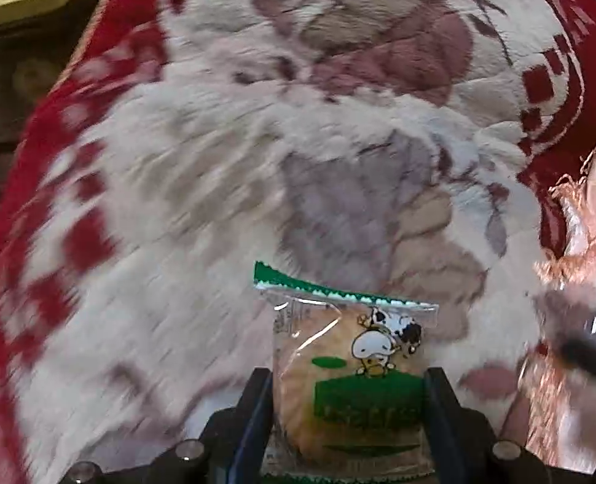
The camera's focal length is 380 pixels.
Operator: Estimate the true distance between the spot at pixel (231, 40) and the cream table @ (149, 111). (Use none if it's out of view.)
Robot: none
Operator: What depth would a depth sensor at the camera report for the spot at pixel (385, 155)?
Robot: 0.210 metres
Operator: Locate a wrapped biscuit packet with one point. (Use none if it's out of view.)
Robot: (349, 380)
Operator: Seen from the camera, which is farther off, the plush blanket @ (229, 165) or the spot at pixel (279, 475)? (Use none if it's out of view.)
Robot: the plush blanket @ (229, 165)
